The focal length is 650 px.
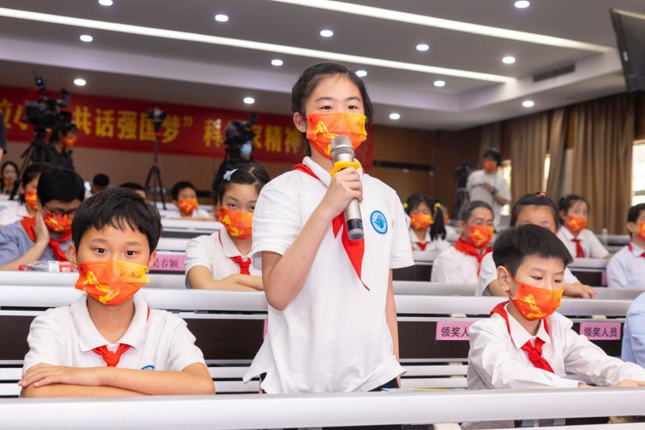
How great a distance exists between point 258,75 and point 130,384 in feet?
28.3

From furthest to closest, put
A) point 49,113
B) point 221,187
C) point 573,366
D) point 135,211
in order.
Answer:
point 49,113
point 221,187
point 573,366
point 135,211

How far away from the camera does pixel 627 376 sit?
1545 millimetres

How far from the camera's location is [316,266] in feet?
3.93

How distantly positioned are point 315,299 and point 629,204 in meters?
8.80

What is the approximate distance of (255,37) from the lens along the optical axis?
25.5ft

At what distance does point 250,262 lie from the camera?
89.7 inches

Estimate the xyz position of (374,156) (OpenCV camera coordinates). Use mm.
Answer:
(980, -1103, 12250)

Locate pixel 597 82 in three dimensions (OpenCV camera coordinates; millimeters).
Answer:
(3539, -1707, 8406)

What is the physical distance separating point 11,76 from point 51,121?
381cm

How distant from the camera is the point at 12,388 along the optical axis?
4.97 ft

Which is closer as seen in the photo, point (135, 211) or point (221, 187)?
point (135, 211)

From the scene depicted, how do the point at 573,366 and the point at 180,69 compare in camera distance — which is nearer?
the point at 573,366

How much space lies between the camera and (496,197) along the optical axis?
8438mm

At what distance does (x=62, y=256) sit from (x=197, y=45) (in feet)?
20.0

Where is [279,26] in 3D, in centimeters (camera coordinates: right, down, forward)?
(-48, -211, 731)

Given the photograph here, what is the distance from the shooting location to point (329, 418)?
0.81 metres

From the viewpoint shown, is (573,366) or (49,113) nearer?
(573,366)

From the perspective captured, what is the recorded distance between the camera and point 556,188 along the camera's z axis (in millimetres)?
10008

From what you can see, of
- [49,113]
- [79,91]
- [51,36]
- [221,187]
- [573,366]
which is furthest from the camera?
[79,91]

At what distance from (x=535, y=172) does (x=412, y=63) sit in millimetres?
3153

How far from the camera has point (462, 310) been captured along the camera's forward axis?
1951 mm

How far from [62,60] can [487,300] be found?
8.02 metres
